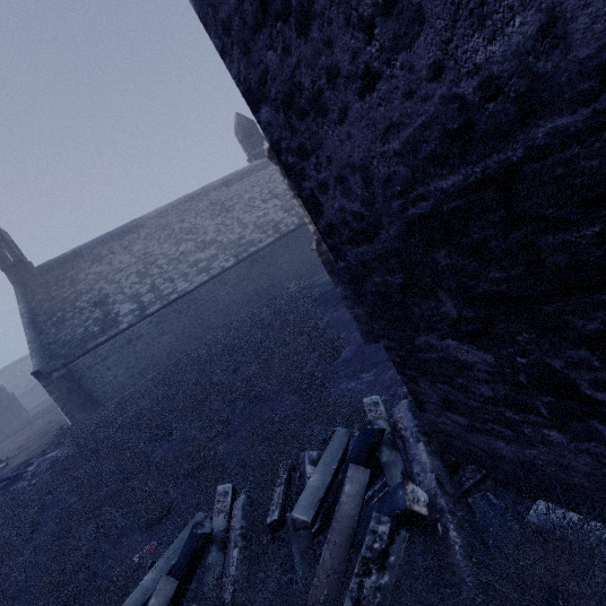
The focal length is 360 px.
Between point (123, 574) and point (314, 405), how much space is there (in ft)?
9.63

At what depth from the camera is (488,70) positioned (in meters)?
1.35

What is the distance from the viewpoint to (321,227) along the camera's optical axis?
295 cm

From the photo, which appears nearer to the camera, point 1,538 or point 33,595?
point 33,595

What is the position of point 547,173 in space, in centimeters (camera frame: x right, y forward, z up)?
(94, 138, 50)

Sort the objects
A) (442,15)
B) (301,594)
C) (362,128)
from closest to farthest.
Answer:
(442,15) < (362,128) < (301,594)

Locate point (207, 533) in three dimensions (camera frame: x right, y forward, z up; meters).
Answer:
(-0.91, 3.44, -2.19)

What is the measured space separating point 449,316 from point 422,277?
297 millimetres

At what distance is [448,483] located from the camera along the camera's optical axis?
2931mm

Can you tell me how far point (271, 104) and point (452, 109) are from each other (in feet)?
4.76

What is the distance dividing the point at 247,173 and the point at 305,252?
32.0 ft

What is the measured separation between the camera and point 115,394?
19278 mm

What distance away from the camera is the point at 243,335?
506 inches

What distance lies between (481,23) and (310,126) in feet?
4.02

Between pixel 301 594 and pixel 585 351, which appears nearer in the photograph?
pixel 585 351

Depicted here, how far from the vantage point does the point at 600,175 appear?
125cm

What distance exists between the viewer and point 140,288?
21218 millimetres

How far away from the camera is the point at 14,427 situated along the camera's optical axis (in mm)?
37418

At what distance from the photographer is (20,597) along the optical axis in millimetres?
5552

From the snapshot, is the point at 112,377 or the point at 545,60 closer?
the point at 545,60

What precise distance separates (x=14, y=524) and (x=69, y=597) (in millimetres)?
4532

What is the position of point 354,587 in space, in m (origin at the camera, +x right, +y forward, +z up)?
(0.33, 2.31, -1.82)

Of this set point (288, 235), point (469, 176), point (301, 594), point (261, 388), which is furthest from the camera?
point (288, 235)
